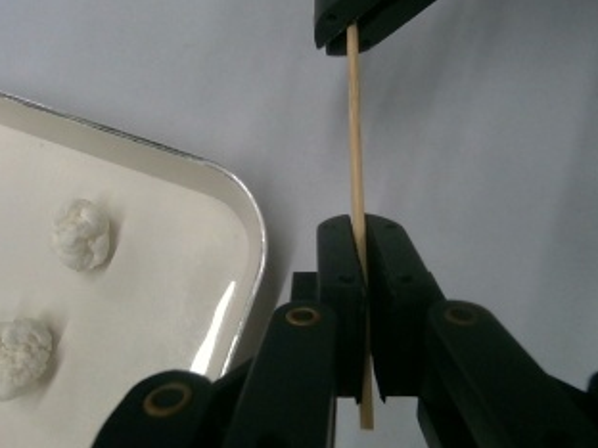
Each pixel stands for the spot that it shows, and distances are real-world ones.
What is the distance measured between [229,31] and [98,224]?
0.292ft

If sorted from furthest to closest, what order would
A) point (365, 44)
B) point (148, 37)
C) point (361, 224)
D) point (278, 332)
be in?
point (148, 37) > point (365, 44) > point (361, 224) > point (278, 332)

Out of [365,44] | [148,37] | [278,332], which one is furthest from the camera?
[148,37]

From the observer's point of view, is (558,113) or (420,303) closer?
(420,303)

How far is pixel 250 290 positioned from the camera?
0.13 m

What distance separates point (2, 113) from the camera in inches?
6.18

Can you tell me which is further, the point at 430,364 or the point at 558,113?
the point at 558,113

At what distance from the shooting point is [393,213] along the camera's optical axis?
0.14 m

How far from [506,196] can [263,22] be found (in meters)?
0.11

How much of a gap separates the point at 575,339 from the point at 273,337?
0.385 ft

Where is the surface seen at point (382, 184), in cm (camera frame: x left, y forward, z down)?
(-3.0, 14.8, -1.4)

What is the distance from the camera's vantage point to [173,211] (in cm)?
15.0

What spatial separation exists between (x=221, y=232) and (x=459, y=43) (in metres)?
0.11

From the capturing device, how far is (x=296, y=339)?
64 mm

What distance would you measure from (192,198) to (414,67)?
0.10 m

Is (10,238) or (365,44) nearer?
(365,44)

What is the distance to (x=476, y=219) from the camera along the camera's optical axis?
14.2 cm

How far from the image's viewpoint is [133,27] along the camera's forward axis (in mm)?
170

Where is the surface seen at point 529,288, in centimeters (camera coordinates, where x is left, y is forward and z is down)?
(-7.7, 13.6, 2.1)

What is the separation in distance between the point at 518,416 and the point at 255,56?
15.0 cm

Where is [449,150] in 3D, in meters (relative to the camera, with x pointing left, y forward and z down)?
(-0.054, 0.147, -0.026)

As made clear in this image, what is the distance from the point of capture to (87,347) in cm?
14.5

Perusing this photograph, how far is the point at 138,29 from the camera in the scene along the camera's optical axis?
169 mm
